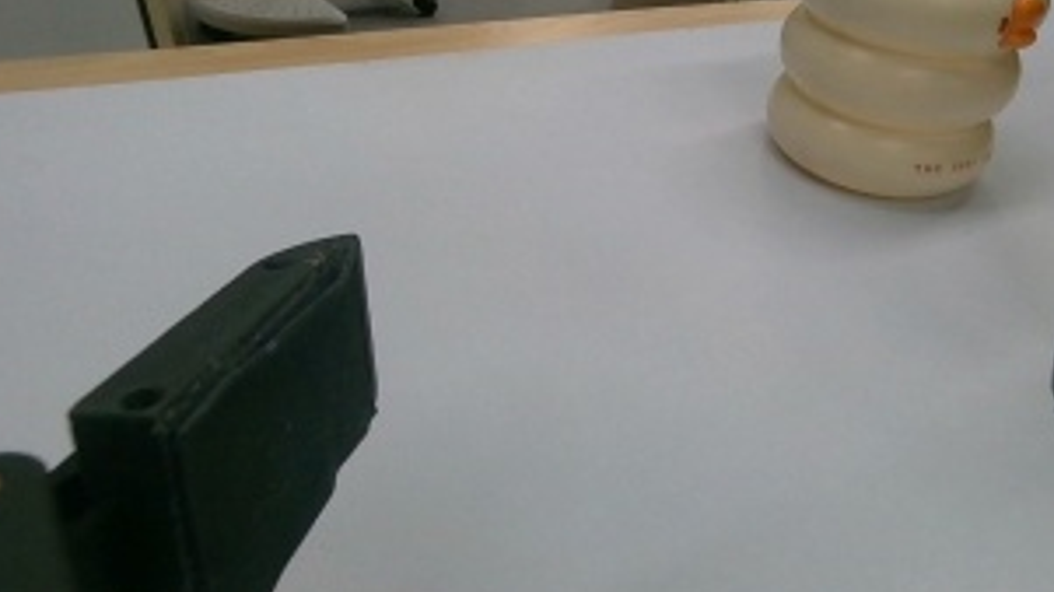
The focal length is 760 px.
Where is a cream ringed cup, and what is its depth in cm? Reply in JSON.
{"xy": [908, 57], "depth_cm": 29.6}
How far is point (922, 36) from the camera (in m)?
0.286
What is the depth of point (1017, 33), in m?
0.285
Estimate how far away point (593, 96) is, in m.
0.392
